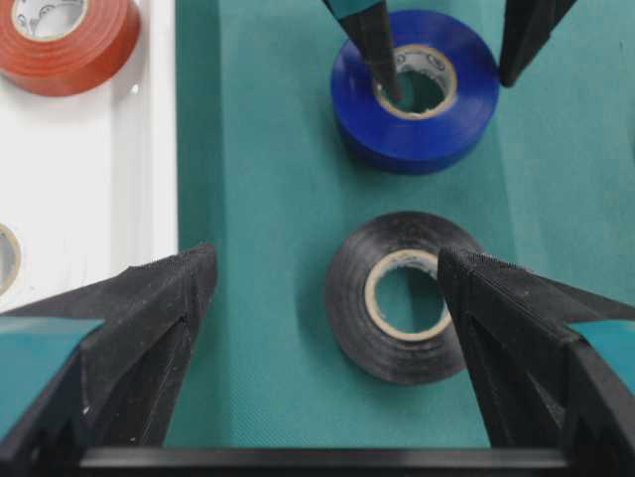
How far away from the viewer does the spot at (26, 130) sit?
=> approx. 303 millimetres
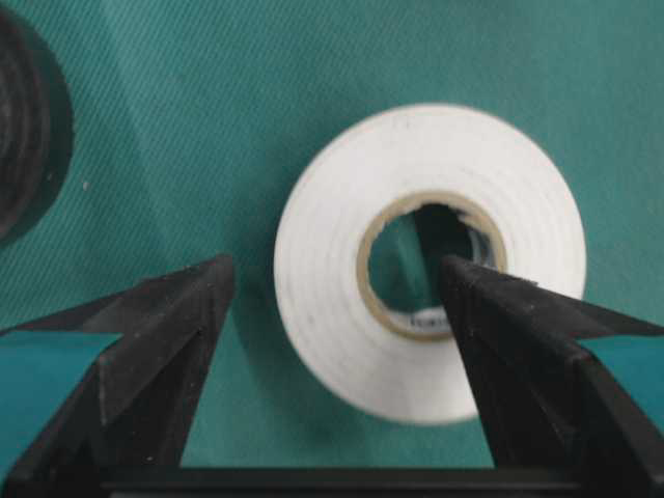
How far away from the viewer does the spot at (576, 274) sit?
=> approx. 162 millimetres
